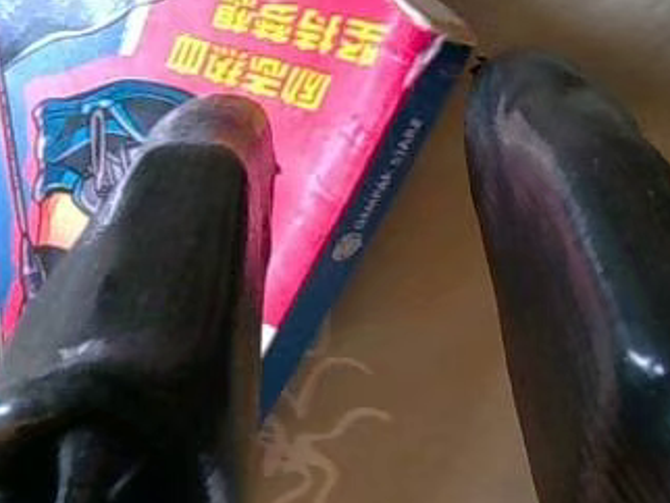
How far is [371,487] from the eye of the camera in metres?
0.142

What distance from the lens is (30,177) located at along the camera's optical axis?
15.1 centimetres

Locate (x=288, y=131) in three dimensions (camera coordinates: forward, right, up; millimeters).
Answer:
(116, -7, 17)

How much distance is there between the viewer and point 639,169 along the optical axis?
84 millimetres

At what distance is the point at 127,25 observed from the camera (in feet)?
0.431

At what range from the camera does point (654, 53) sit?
0.348 feet

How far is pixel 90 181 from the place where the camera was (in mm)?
142

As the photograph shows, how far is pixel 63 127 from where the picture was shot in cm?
14.4

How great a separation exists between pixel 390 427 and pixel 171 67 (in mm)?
67

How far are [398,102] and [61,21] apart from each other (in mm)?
66

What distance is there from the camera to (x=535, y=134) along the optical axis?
9.6cm

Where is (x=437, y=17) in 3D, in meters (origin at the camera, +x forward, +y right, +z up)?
(0.105, 0.013, 0.030)

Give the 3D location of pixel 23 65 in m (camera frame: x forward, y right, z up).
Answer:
(0.147, -0.055, 0.033)

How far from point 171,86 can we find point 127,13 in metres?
0.015

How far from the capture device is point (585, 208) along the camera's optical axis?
7.6cm

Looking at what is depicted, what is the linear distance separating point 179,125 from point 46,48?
54mm
